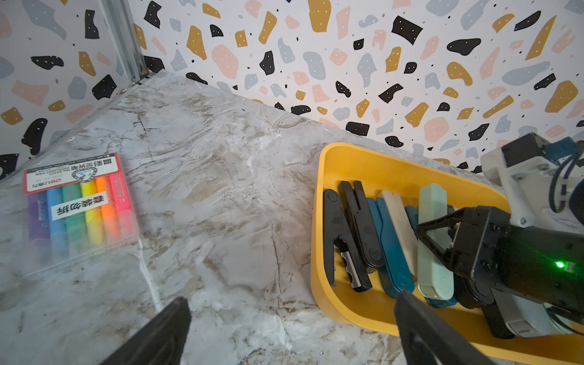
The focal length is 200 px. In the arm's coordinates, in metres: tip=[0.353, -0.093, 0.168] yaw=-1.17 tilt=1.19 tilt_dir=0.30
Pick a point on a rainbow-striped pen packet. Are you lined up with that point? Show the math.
Rainbow-striped pen packet: at (79, 211)
Spot straight below the gripper: (251, 345)
Gap right in the picture ≈ -0.209 m
Gap up in the picture ≈ 0.110 m
Picture right, in the arm's axes = (cos(yaw), sin(yaw)) = (cos(-1.17), sin(-1.17)) = (0.390, -0.921)
Picture up, in the arm's axes = (-sin(yaw), cos(yaw)) = (0.921, 0.390)
Move = gap right * picture right + gap up * picture up = -0.209 * (0.390, -0.921) + 0.110 * (0.921, 0.390) = (0.020, 0.235) m
New position = tip + move = (0.353, -0.093) + (0.020, 0.235) = (0.373, 0.142) m
Distance to move = sqrt(0.020^2 + 0.235^2) = 0.236 m
Lined up (within 0.02 m)? 0.236 >= 0.02, so no
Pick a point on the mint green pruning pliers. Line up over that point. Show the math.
Mint green pruning pliers: at (434, 265)
Spot straight below the gripper: (251, 345)
Gap right in the picture ≈ 0.204 m
Gap up in the picture ≈ 0.071 m
Picture right, in the arm's axes = (cos(yaw), sin(yaw)) = (cos(-1.17), sin(-1.17)) = (0.390, -0.921)
Picture up, in the arm's axes = (-sin(yaw), cos(yaw)) = (0.921, 0.390)
Move = gap right * picture right + gap up * picture up = 0.204 * (0.390, -0.921) + 0.071 * (0.921, 0.390) = (0.145, -0.160) m
New position = tip + move = (0.353, -0.093) + (0.145, -0.160) = (0.498, -0.253) m
Distance to move = sqrt(0.145^2 + (-0.160)^2) = 0.216 m
Lined up before moving (within 0.02 m)? 0.216 >= 0.02, so no
